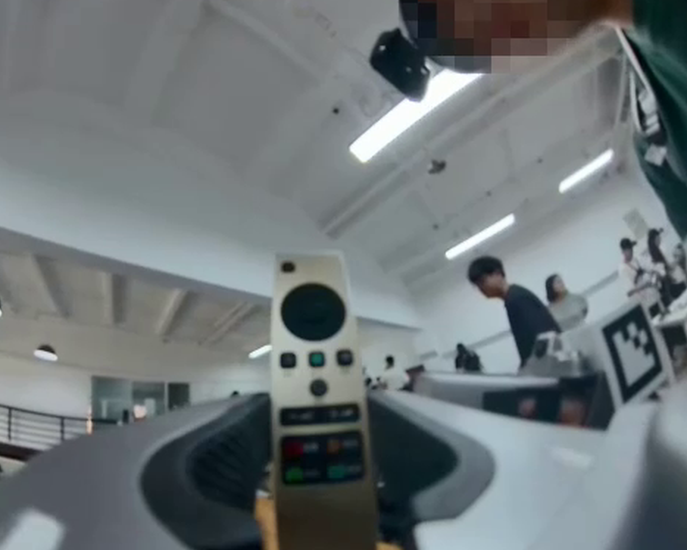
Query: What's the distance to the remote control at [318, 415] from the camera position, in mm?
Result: I'd say 93 mm.
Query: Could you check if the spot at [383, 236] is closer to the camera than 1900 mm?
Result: no
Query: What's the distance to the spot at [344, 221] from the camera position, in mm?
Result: 3213 mm, roughly.
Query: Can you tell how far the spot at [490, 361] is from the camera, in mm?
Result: Around 3988 mm.
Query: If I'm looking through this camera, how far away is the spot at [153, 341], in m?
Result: Roughly 4.656 m.
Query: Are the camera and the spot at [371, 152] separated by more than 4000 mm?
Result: no
